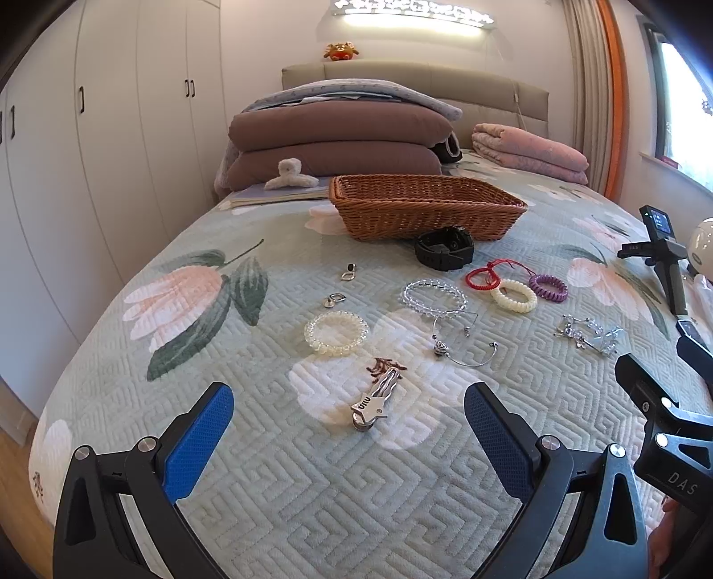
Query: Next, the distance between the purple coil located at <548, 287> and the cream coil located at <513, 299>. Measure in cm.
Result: ~7.0 centimetres
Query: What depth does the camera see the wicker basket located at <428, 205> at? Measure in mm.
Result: ~308 millimetres
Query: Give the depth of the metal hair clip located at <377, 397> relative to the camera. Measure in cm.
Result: ~17.9 centimetres
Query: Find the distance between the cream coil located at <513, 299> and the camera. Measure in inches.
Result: ~10.3 inches
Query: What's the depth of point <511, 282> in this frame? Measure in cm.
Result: ~27.4 centimetres
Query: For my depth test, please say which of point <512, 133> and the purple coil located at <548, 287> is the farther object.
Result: Point <512, 133>
